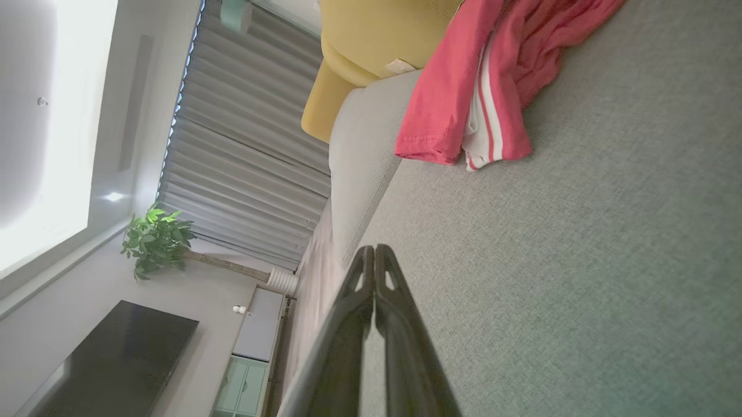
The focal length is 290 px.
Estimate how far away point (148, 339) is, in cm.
238.1
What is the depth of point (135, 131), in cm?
323.4
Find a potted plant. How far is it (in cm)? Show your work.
Location: (154, 237)
Endpoints: (144, 279), (167, 212)
Apparent span = √((167 − 144)² + (279 − 212)²) = 71 px
Real span ≈ 79.0 cm
Depth = focal length × real span ÷ apparent span = 290 × 79.0 ÷ 71 = 322.7 cm
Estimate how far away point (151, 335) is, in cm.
242.0
